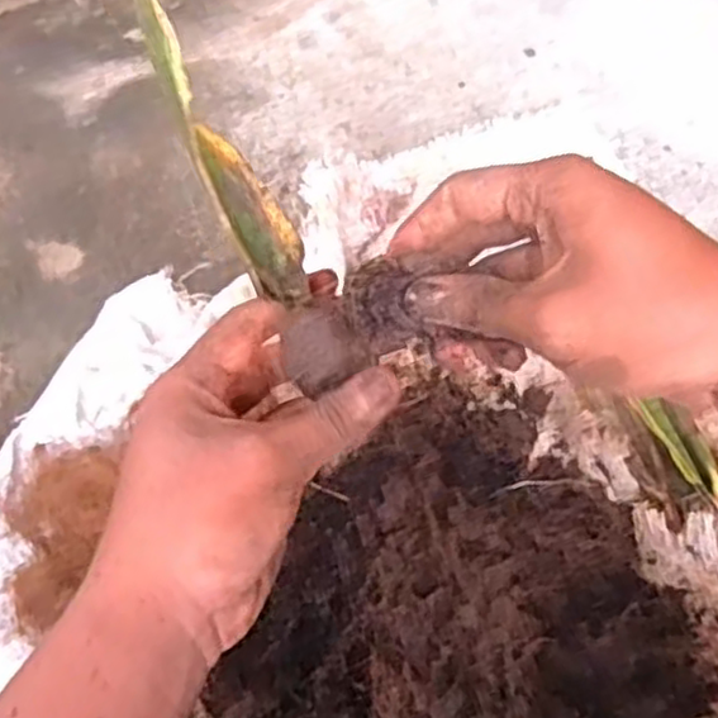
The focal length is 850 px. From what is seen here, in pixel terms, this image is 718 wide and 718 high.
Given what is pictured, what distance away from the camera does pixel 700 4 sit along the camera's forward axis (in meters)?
1.179

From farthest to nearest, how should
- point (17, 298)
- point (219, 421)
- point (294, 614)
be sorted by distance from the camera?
point (17, 298), point (294, 614), point (219, 421)

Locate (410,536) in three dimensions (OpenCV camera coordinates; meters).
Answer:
(0.049, 0.162, 0.778)

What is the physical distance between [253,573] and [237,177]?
6.11 inches

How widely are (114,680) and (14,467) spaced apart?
2.205 ft

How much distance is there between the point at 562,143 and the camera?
3.559ft

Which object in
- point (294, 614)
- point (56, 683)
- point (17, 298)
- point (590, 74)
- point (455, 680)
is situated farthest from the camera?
point (590, 74)

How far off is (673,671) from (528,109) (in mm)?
720

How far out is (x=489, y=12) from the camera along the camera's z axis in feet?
4.008

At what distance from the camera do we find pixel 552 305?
0.947 feet

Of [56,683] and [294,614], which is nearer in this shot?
[56,683]

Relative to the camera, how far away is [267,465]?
12.20 inches

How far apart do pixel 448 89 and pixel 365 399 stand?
90.9 cm

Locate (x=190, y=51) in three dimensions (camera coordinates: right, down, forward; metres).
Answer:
(-0.253, -0.467, 1.305)

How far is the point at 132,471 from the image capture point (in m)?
0.312

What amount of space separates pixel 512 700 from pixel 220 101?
90.9 cm

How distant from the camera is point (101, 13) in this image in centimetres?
135.2

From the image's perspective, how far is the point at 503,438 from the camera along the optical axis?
0.844m

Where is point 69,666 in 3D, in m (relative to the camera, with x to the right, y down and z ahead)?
(-0.091, 0.097, 0.276)

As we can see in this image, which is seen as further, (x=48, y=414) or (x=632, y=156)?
(x=632, y=156)

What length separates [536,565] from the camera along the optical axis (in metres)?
0.719

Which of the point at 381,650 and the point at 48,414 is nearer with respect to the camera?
the point at 381,650

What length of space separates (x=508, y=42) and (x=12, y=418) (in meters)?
0.810
